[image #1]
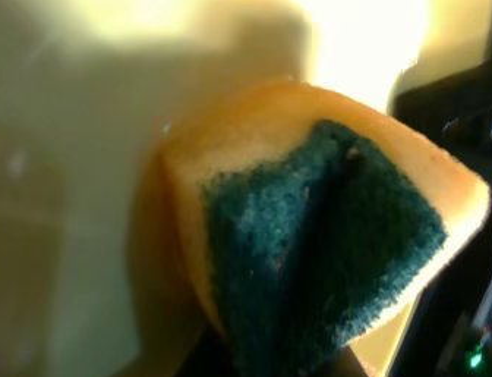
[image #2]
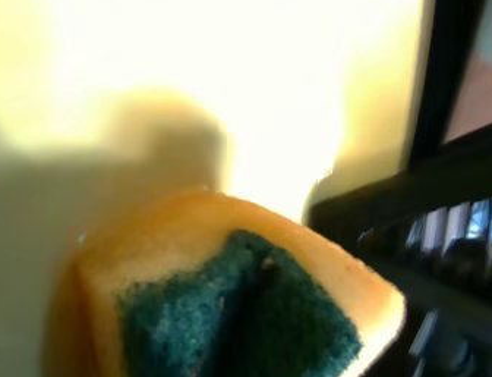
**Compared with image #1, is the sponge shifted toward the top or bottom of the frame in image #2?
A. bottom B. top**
A

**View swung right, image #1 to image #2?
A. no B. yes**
B

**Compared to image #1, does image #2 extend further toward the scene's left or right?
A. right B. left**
A

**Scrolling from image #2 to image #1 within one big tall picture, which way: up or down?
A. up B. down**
B

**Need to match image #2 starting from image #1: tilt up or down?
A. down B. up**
B

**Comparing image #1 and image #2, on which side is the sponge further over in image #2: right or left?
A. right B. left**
B

